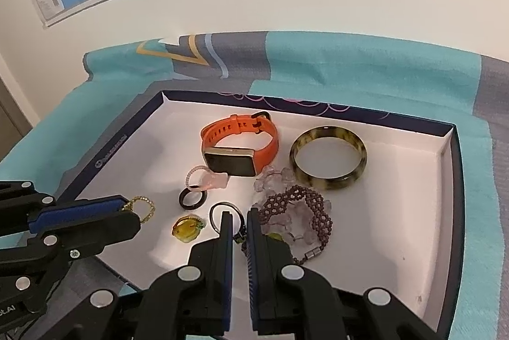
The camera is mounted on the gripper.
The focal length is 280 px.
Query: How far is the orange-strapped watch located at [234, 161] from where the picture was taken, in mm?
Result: ~214 mm
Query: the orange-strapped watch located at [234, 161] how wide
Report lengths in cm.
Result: ~6.0 cm
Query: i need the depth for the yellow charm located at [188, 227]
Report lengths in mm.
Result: ~190 mm
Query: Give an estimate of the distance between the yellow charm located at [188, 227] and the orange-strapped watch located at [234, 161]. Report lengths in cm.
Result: ~6.1 cm
